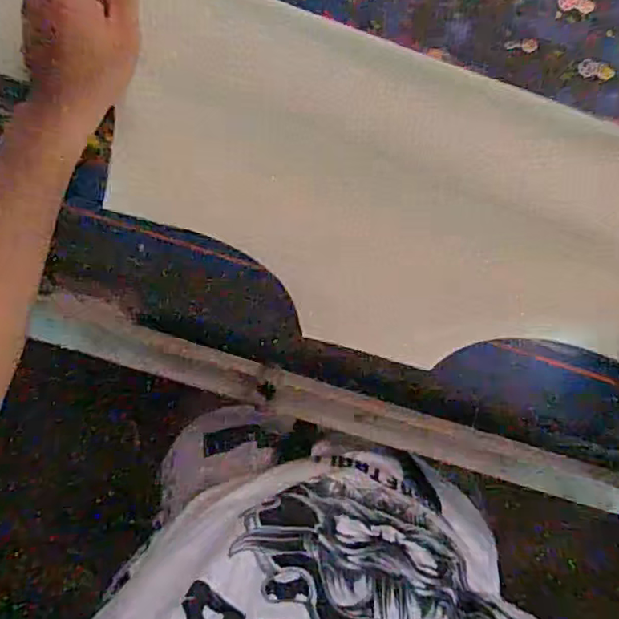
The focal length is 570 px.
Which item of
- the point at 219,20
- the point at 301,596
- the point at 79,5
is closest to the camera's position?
the point at 301,596

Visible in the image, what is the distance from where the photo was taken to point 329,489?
466 mm

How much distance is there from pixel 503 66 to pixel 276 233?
260 millimetres

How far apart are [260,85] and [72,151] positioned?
16.5 centimetres

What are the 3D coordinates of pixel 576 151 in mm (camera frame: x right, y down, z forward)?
(243, -144, 501)

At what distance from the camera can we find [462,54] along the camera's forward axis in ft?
1.651

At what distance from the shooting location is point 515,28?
1.648 feet

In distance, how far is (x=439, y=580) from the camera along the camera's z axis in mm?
388

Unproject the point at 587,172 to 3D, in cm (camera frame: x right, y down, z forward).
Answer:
(25.4, -12.6, 50.5)

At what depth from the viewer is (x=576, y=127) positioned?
49.3cm

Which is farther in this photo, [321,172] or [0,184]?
[321,172]

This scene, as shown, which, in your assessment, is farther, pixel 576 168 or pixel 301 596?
pixel 576 168

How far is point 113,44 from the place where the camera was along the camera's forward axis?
420 millimetres

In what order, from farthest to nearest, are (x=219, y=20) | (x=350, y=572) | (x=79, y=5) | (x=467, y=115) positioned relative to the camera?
(x=467, y=115) > (x=219, y=20) > (x=79, y=5) > (x=350, y=572)

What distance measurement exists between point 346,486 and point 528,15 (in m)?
0.451

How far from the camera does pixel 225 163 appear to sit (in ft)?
1.659

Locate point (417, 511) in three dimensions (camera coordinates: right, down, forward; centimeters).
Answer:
(9.1, 16.7, 48.5)

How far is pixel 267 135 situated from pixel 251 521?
31.6cm

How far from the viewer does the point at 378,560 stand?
381 millimetres

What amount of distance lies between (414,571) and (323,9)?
45.9 cm

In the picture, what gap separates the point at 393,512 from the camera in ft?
1.496

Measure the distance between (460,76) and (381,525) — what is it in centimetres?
37.9
